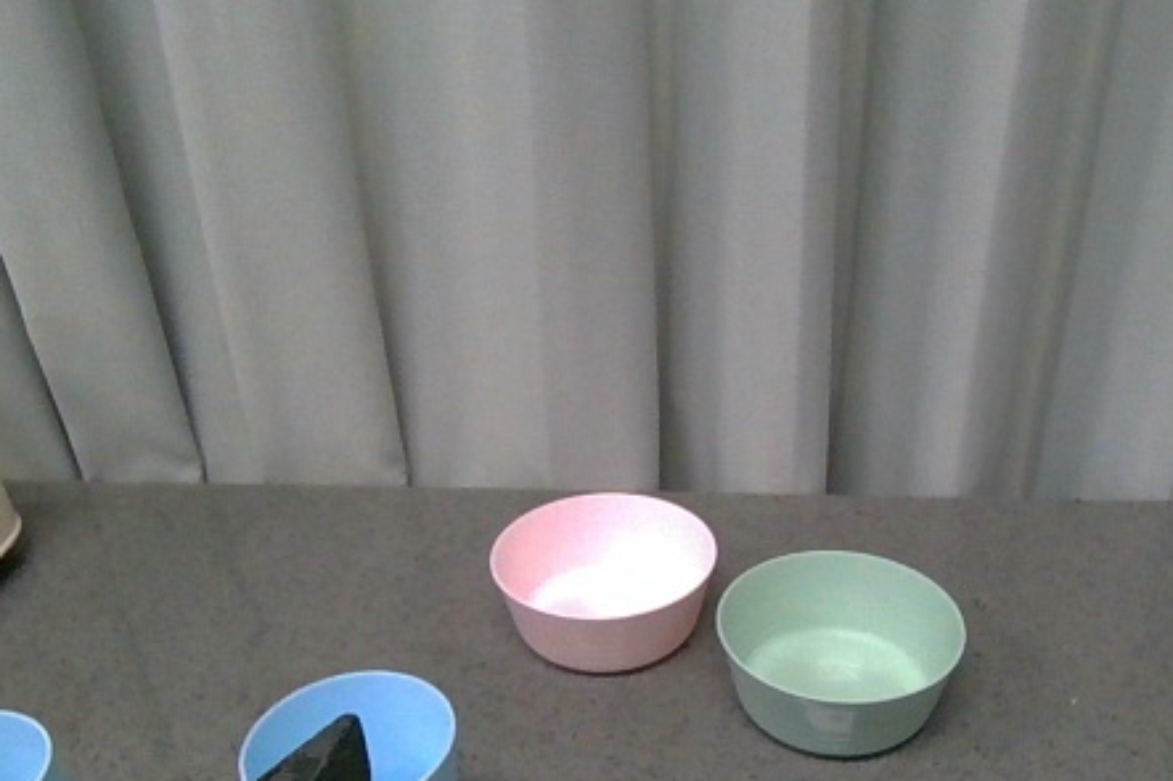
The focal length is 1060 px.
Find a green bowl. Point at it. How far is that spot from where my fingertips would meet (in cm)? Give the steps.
Where the fingertips would meet: at (778, 744), depth ≈ 10.0 cm
Green bowl: at (843, 642), depth ≈ 56.4 cm
Ahead = object depth − fingertip depth = 56.4 − 10.0 = 46.4 cm
Right of the fingertips ≈ 7.1 cm
Down from the fingertips ≈ 4.9 cm
Straight-line distance = √(ahead² + right² + down²) = √(46.4² + 7.1² + 4.9²) = 47.2 cm
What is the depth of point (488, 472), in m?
0.728
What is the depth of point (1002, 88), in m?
0.584
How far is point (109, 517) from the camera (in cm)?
68.8
